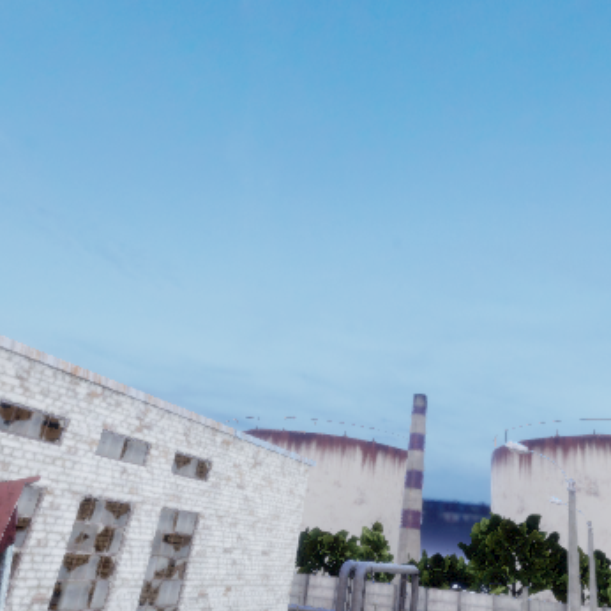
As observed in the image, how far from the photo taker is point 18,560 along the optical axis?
71.1 ft

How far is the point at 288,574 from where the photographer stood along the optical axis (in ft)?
119

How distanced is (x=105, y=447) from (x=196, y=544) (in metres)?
9.53

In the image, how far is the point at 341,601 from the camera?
34990mm

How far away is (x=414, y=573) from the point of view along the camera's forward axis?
43.7 m

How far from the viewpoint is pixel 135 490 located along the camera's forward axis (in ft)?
85.6

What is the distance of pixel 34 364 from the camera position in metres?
22.4

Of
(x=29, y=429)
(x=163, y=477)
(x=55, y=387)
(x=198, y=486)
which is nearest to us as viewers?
(x=55, y=387)

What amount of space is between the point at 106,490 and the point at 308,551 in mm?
37987

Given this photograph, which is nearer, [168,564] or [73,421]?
[73,421]

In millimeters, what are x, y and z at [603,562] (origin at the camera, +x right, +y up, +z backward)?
(27661, -23882, -48173)

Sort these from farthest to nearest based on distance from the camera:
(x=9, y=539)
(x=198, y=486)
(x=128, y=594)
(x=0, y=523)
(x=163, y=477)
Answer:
(x=198, y=486), (x=163, y=477), (x=128, y=594), (x=9, y=539), (x=0, y=523)

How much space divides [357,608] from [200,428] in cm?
1556

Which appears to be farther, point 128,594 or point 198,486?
point 198,486

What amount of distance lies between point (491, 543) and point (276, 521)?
2221 cm

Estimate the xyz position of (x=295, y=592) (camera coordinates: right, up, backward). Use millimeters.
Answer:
(-321, -26864, -53618)

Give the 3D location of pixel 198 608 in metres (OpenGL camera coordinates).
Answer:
(-4.85, -14.90, -29.04)

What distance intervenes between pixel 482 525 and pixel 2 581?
57544 mm

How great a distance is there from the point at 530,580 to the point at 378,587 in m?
13.3

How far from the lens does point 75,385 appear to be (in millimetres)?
23832

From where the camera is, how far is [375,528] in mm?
55062

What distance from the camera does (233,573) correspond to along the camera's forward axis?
3155 centimetres

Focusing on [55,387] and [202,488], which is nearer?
[55,387]
